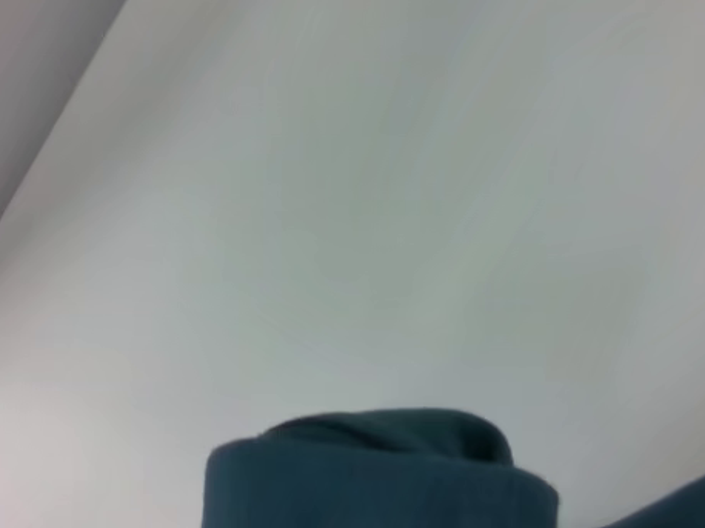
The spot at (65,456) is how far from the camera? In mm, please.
Maybe 546 mm.
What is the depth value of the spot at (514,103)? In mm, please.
392 mm or so.
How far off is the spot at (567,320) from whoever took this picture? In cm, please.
Around 32.6 cm.
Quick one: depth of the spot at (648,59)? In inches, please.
Looks like 13.8 in.
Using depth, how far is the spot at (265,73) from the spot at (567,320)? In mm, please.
I get 295 mm.
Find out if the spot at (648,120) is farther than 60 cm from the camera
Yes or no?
No.
